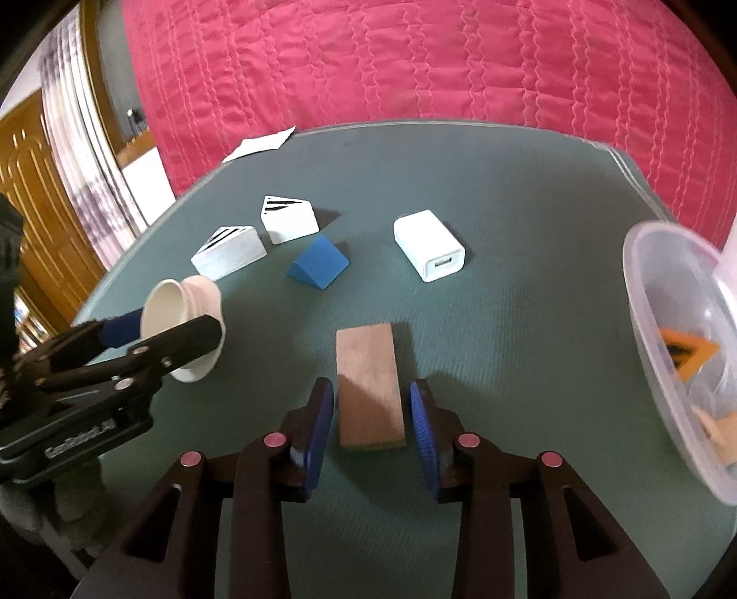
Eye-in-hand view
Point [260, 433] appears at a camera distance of 5in.
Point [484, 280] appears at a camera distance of 7in.
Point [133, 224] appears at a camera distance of 56in.
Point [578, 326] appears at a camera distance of 5in.
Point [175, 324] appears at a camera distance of 6in.
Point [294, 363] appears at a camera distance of 6in.
